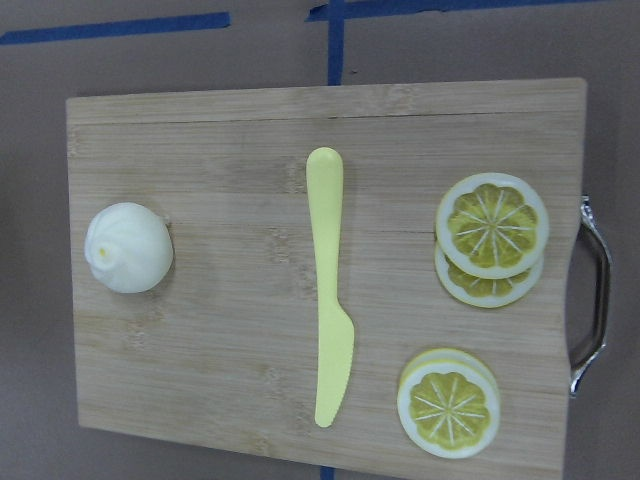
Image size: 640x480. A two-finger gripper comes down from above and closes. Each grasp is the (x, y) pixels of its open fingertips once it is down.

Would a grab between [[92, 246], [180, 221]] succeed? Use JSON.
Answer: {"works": true}

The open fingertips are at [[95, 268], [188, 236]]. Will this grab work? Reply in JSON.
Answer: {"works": true}

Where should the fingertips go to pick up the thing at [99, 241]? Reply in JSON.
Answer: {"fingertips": [[131, 189], [140, 305]]}

